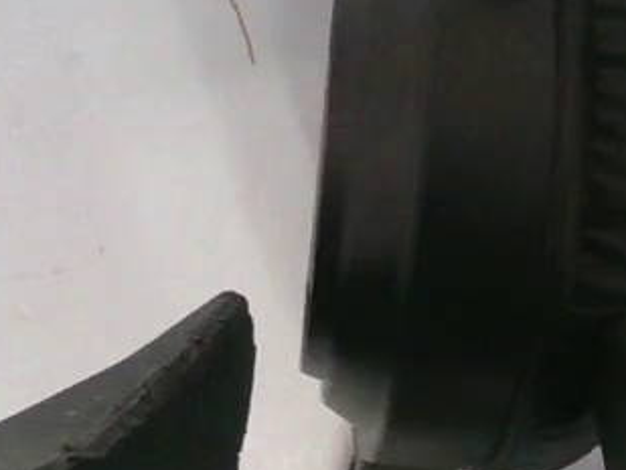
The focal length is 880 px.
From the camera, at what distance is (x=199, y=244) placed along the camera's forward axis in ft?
0.713

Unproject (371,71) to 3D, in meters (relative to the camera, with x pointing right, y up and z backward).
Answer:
(0.009, 0.024, -0.127)

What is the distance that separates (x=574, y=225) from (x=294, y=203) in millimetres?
102

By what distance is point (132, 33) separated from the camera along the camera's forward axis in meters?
0.209

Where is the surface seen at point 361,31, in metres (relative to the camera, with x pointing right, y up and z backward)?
(0.008, 0.031, -0.130)

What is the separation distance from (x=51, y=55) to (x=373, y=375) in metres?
0.122

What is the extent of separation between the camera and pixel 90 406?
10.1cm

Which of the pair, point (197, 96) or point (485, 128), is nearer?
point (485, 128)

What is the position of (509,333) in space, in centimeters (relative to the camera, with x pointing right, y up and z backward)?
(2.9, -1.4, -12.6)

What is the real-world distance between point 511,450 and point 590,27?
6.7cm

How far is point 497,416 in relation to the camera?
13.3cm

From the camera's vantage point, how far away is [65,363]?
22.4 centimetres

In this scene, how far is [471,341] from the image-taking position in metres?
0.127

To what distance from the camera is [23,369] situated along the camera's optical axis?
0.737 feet

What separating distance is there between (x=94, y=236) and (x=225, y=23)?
60mm

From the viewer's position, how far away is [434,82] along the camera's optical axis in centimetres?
12.2

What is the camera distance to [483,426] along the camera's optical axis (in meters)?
0.134

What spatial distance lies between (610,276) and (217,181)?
114 millimetres
